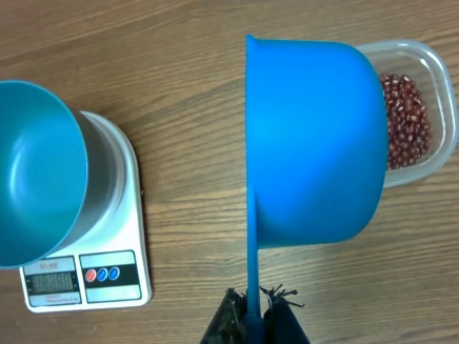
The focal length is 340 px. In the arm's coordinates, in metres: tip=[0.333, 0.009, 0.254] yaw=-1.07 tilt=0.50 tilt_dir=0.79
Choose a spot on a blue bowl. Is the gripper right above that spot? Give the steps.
Blue bowl: at (18, 161)
Where the gripper would land: (304, 233)
Offset right in the image ~ -0.307 m
Offset up in the image ~ 0.076 m
Image right, in the arm's axes = (cos(yaw), sin(yaw)) = (cos(-1.07), sin(-1.07)) = (0.480, -0.877)
Image up, in the arm's axes = (-sin(yaw), cos(yaw)) = (0.877, 0.480)
Move = offset right * image right + offset up * image up = -0.307 * (0.480, -0.877) + 0.076 * (0.877, 0.480) = (-0.081, 0.306) m
Goal = tip + move = (0.333, 0.009) + (-0.081, 0.306) = (0.252, 0.315) m
Distance to move = sqrt((-0.081)**2 + 0.306**2) = 0.317 m
Lined up (within 0.02 m)? 0.317 >= 0.02, so no
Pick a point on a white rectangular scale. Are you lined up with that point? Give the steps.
White rectangular scale: at (91, 277)
Where the gripper would land: (304, 233)
Offset right in the image ~ -0.232 m
Offset up in the image ~ -0.051 m
Image right, in the arm's axes = (cos(yaw), sin(yaw)) = (cos(-1.07), sin(-1.07)) = (0.480, -0.877)
Image up, in the arm's axes = (-sin(yaw), cos(yaw)) = (0.877, 0.480)
Move = offset right * image right + offset up * image up = -0.232 * (0.480, -0.877) + (-0.051) * (0.877, 0.480) = (-0.156, 0.179) m
Goal = tip + move = (0.333, 0.009) + (-0.156, 0.179) = (0.177, 0.188) m
Distance to move = sqrt((-0.156)**2 + 0.179**2) = 0.237 m
Lined up (within 0.02 m)? 0.237 >= 0.02, so no
